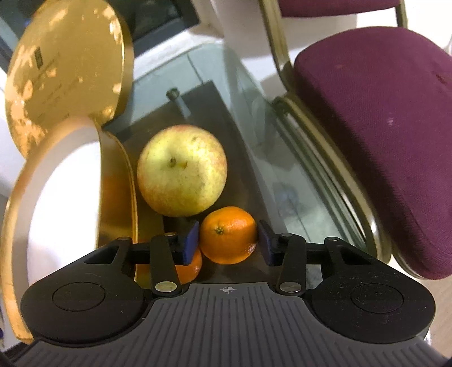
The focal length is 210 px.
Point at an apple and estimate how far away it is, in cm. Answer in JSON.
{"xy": [182, 165], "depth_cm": 15.1}
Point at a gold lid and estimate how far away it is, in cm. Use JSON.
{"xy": [71, 65], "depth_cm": 23.3}
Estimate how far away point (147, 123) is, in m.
0.340
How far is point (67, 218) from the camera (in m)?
0.253
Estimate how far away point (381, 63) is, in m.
0.208
